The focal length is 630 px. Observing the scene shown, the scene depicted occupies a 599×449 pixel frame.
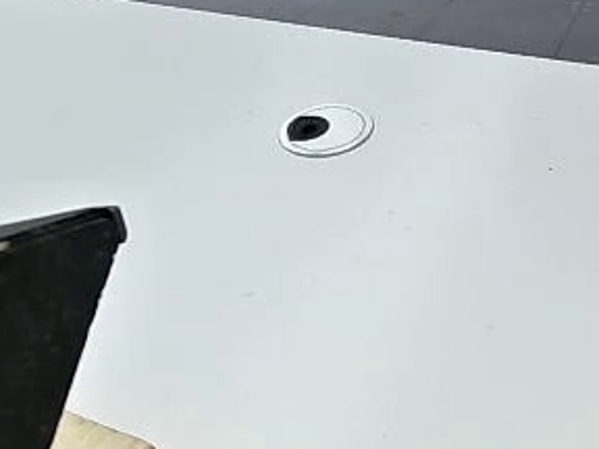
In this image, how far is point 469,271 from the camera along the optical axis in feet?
0.93

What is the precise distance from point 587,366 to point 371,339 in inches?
3.43

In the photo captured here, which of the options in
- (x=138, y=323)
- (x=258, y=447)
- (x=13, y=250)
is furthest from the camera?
(x=138, y=323)

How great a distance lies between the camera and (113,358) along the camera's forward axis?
28.7cm

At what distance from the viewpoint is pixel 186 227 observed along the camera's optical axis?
0.35 meters

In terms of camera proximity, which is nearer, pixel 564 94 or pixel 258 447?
pixel 258 447

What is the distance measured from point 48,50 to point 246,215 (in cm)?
30.5

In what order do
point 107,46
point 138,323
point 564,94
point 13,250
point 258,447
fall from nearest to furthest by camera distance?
point 13,250
point 258,447
point 138,323
point 564,94
point 107,46

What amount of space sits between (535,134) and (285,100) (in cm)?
16.9

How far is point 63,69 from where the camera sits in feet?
1.71

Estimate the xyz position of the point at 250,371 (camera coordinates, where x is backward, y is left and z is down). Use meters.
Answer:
(-0.267, 0.019, 0.059)

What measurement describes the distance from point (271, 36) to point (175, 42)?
80 mm

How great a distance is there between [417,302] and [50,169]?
0.822 ft

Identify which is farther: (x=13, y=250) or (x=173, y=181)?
(x=173, y=181)

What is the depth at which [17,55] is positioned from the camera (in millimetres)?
554

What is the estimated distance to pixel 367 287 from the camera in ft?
0.95

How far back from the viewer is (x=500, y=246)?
0.29m

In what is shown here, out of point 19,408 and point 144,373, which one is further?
point 144,373

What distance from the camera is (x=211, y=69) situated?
19.09 inches

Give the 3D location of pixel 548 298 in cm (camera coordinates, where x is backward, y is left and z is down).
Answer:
(-26.3, -10.8, 3.2)

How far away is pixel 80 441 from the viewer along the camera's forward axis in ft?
0.74

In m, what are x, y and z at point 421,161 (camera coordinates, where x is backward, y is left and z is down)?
(-0.354, -0.070, -0.036)

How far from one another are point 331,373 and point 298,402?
0.02 m
